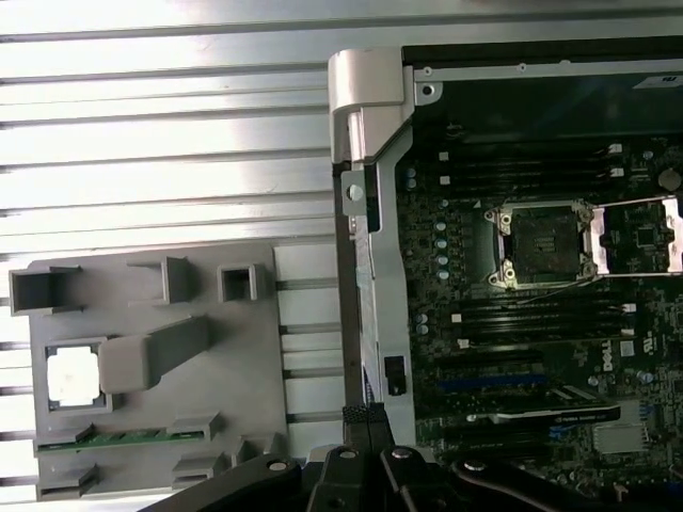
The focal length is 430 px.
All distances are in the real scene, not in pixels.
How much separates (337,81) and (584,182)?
259mm

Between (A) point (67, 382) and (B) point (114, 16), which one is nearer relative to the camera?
(A) point (67, 382)

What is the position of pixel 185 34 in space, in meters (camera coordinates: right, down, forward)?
(-0.142, -0.208, 0.387)

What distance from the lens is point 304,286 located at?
0.382 meters

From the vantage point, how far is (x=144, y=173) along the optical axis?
38.2 cm

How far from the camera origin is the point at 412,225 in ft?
1.196

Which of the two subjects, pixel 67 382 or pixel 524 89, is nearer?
pixel 524 89

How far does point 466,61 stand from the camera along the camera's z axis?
21.6 cm

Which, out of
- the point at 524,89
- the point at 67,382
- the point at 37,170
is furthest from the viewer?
the point at 37,170

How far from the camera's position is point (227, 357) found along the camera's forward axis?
373mm

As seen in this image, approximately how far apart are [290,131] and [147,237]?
16.1 centimetres

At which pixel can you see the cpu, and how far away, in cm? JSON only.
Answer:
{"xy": [73, 379], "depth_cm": 35.4}

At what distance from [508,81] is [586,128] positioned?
0.167 m

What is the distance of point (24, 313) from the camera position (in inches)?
13.13

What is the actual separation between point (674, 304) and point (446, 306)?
0.203 meters

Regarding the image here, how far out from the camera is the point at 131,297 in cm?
37.2

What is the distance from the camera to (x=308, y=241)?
1.257ft

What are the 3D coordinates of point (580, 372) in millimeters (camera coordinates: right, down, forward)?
(209, 98, 365)
